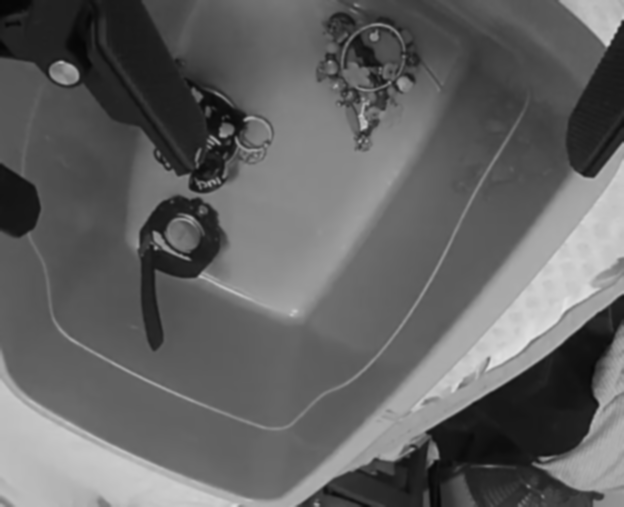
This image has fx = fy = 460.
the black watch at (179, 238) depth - 38 centimeters
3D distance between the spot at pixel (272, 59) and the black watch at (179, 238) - 16 centimeters
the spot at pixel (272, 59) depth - 31 centimeters
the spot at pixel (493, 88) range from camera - 23 centimeters
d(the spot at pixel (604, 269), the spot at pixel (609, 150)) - 31 centimeters
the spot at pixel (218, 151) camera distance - 32 centimeters
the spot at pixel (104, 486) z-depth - 78 centimeters
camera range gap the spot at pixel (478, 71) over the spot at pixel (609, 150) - 18 centimeters
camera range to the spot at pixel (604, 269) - 33 centimeters
